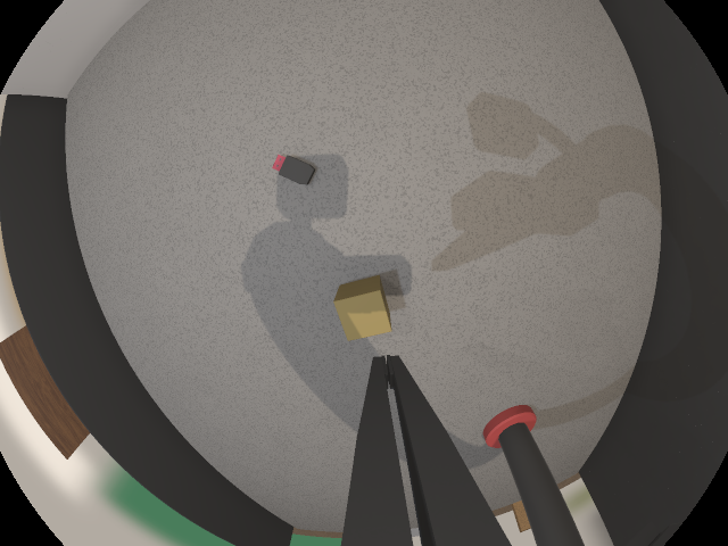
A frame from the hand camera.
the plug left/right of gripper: left
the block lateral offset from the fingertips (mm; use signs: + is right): -11
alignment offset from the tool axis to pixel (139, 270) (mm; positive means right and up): -323, +32
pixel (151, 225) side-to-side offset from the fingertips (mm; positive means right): -276
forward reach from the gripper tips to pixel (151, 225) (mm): 122
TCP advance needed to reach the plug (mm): 98
